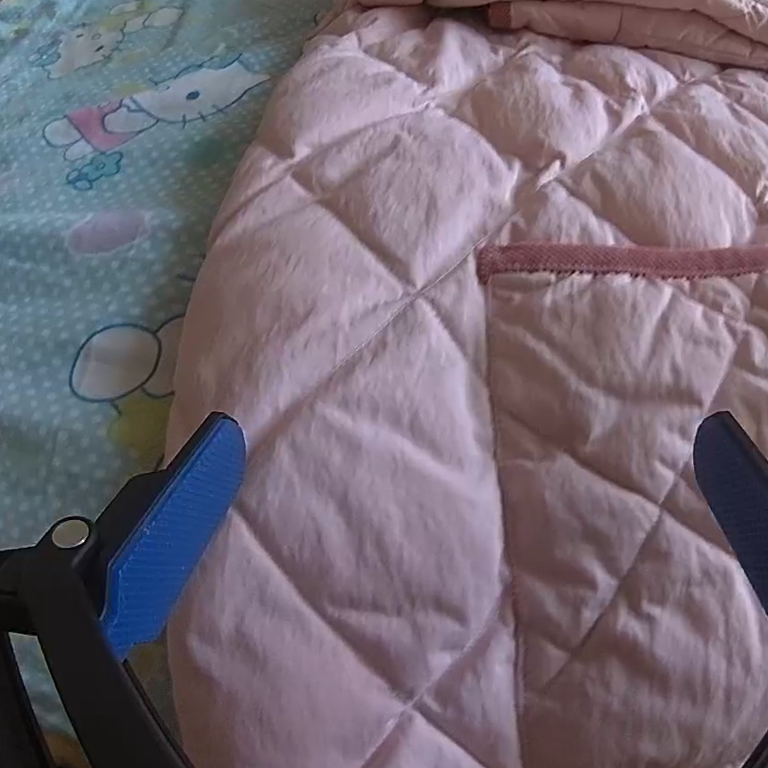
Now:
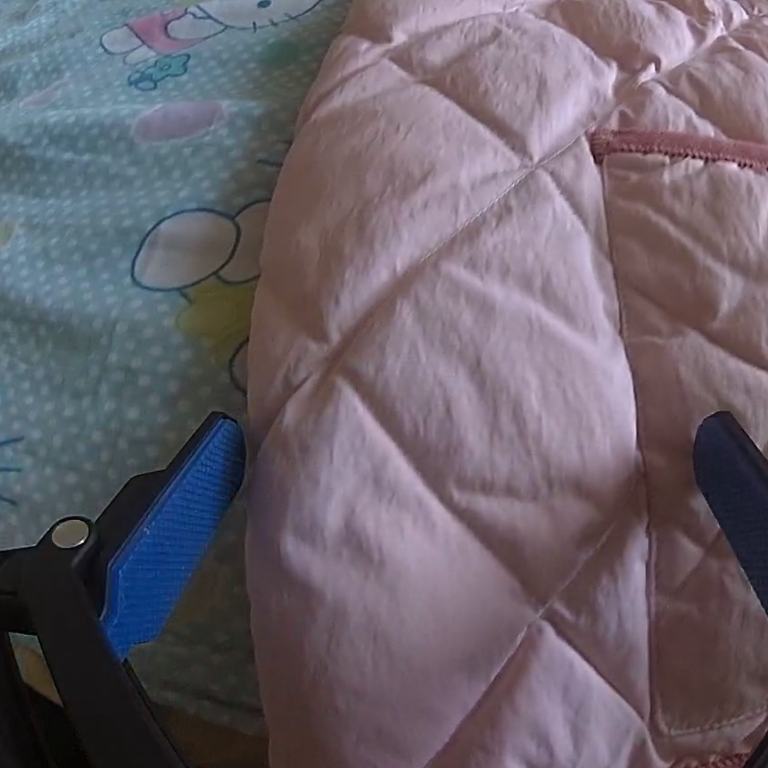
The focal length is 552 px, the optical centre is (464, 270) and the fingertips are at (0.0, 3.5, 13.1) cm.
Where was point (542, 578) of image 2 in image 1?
[407, 677]
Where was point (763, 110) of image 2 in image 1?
[668, 205]
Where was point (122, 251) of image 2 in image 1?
[61, 362]
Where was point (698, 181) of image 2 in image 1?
[581, 300]
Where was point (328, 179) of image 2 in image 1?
[225, 313]
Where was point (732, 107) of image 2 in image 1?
[635, 205]
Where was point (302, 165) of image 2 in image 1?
[206, 294]
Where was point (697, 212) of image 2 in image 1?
[576, 335]
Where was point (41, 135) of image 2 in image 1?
out of view
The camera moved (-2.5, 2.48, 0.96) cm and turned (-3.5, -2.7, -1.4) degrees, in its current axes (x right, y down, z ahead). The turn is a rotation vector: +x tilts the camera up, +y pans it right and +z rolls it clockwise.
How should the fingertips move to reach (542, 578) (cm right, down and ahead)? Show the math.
Same point in image 1: (407, 677)
Lens distortion: too large to triangulate
Estimated depth ~ 9.3 cm
Right of the camera ~ 1.5 cm
Down from the camera ~ 5.9 cm
Offset = (right, down, depth) - fingertips = (1.5, 5.9, 9.3) - (0.0, 3.5, 13.1) = (1.5, 2.4, -3.8) cm
Would closing now pinch that exact spot? maybe
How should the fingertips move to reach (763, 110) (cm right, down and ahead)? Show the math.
Same point in image 1: (668, 205)
Lens distortion: too large to triangulate
Estimated depth ~ 17.1 cm
Right of the camera ~ 10.7 cm
Down from the camera ~ -5.7 cm
Offset = (right, down, depth) - fingertips = (10.7, -5.7, 17.1) - (0.0, 3.5, 13.1) = (10.7, -9.2, 4.0) cm
Would closing now pinch that exact spot? no
